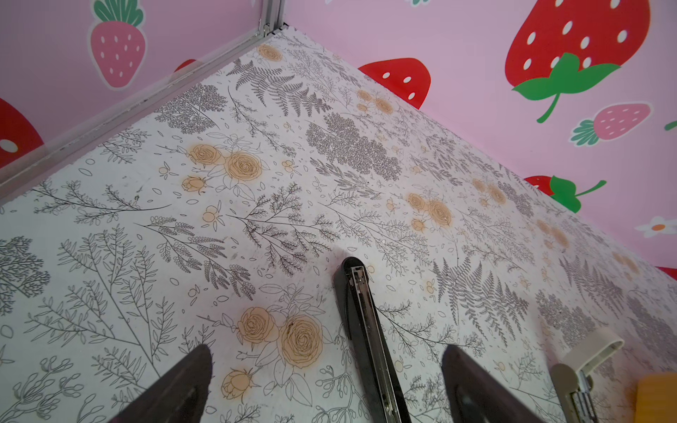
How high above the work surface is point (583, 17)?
21.0 centimeters
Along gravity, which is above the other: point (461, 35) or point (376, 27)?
Point (461, 35)
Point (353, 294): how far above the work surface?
2.7 centimeters
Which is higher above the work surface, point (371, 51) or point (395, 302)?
Point (371, 51)
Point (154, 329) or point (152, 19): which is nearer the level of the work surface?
Point (154, 329)
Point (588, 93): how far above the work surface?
15.0 centimeters
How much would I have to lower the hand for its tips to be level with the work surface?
11.9 centimeters
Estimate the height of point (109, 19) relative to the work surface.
4.5 centimeters
